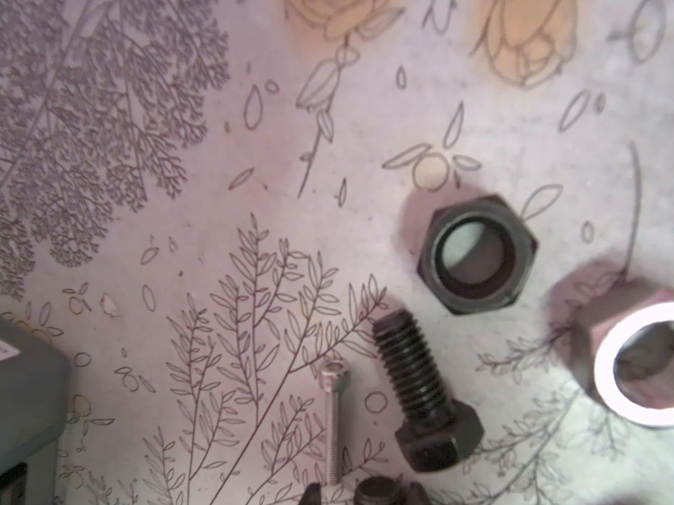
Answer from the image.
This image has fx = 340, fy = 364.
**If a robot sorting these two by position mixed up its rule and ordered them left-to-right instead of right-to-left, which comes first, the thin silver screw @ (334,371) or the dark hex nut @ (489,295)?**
The thin silver screw.

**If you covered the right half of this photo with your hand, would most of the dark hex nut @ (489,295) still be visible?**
No.

